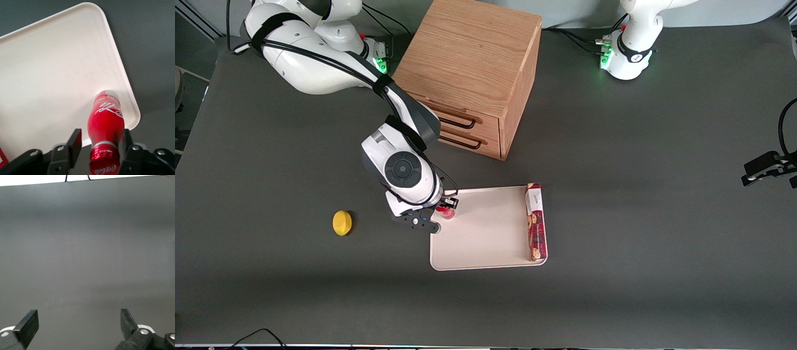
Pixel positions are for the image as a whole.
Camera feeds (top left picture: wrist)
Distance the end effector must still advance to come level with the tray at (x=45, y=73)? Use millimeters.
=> Approx. 127 millimeters.
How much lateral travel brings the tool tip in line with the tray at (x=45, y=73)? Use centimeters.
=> Left by 11.4 centimeters.
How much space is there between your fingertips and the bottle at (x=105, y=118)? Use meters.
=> Approx. 0.020 meters.
